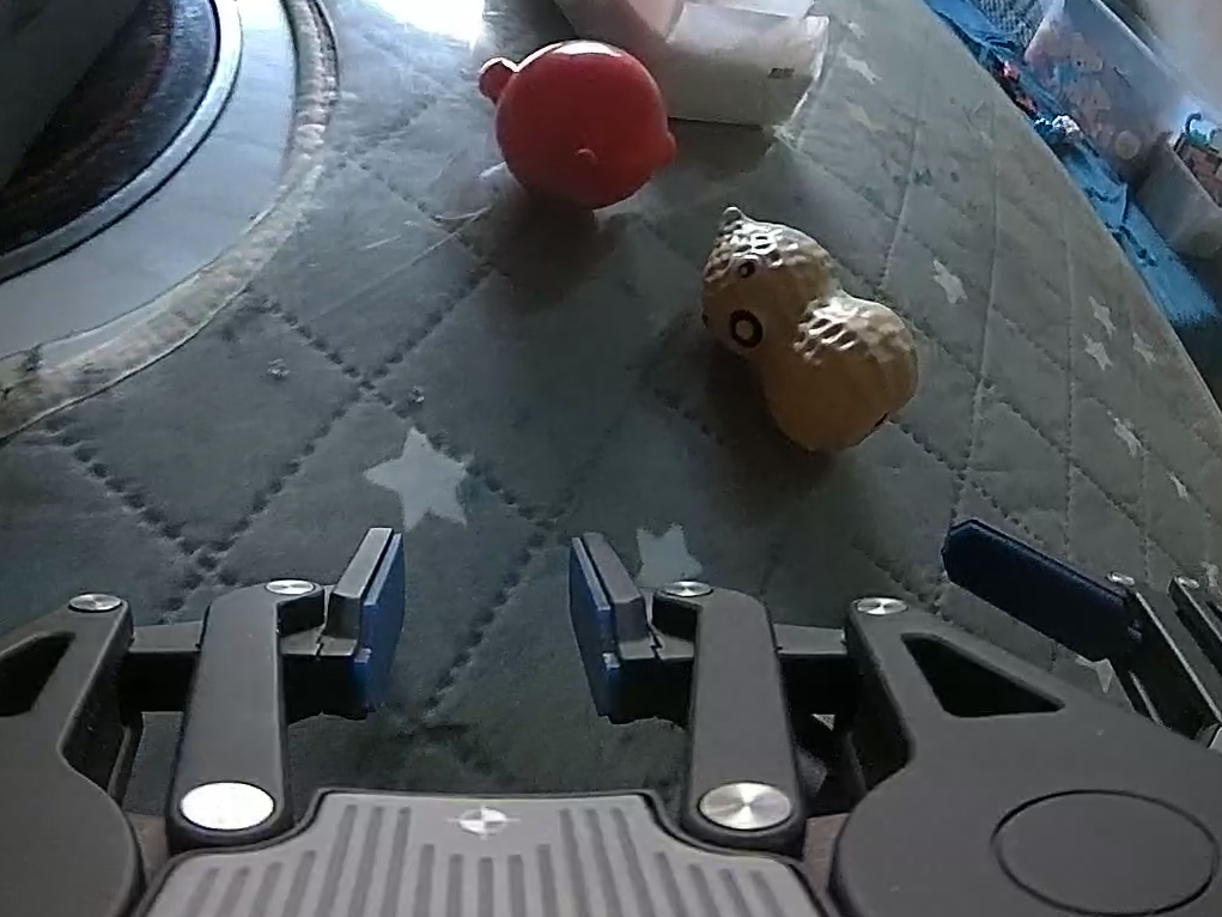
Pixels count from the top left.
Input: To put the tan peanut-shaped toy at [812, 328] at the red round toy at [578, 125], which way in the frame must it move? Answer with up or down.
Output: up
Input: Say right or left: which way should the tan peanut-shaped toy at [812, 328] move to be centred horizontally in this photo?
Output: left
Input: From the camera's view, to reach the tan peanut-shaped toy at [812, 328], which way must the red round toy at [578, 125] travel horizontally?
Output: right
